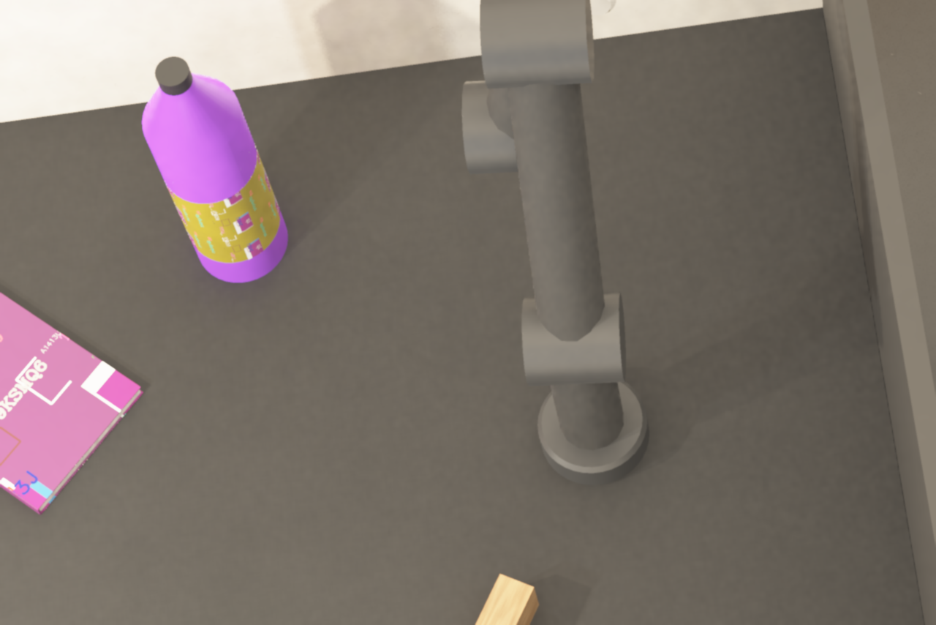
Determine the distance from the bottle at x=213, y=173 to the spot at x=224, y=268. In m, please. 0.18
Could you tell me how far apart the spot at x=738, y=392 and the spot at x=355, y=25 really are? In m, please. 0.51
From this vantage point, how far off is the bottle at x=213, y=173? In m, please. 2.59
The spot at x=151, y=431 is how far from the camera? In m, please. 2.71
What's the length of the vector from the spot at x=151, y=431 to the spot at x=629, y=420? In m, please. 0.45
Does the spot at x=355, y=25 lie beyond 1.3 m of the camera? yes
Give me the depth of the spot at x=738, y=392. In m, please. 2.66
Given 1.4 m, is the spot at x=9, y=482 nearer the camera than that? no
